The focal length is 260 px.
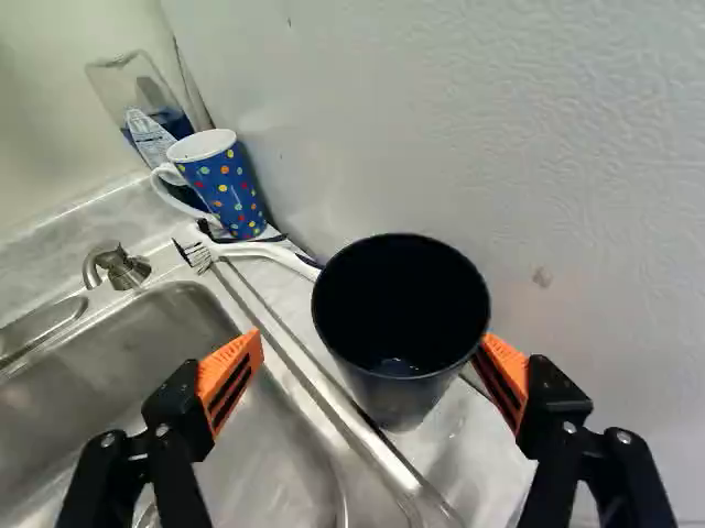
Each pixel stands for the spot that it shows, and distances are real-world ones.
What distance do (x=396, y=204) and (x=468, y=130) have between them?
7.5 centimetres

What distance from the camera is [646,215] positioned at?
0.301 feet

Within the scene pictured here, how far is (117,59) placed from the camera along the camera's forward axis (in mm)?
314

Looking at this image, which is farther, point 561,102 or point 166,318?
point 166,318

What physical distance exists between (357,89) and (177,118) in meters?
0.335

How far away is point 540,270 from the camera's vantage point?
13.6 cm

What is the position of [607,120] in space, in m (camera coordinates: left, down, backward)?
(-0.082, -0.052, -0.086)

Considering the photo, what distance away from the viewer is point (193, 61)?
1.074ft

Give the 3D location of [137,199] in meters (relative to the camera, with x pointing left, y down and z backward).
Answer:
(0.365, -0.121, -0.418)

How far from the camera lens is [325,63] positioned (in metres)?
0.166

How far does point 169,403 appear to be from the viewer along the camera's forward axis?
10.2 centimetres

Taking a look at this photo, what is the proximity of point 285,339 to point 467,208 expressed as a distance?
0.805ft

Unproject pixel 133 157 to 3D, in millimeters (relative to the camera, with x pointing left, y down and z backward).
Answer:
(363, -185, -408)

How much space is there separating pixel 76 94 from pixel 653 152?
56.9 centimetres

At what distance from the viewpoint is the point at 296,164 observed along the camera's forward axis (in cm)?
27.6

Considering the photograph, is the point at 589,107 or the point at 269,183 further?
the point at 269,183

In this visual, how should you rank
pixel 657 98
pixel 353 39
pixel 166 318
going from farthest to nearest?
pixel 166 318
pixel 353 39
pixel 657 98

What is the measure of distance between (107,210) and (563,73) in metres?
0.560

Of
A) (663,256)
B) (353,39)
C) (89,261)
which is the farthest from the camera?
(89,261)

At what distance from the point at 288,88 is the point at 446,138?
0.152 metres

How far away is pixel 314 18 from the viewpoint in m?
0.151

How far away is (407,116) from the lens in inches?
5.64

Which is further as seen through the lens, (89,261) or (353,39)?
(89,261)
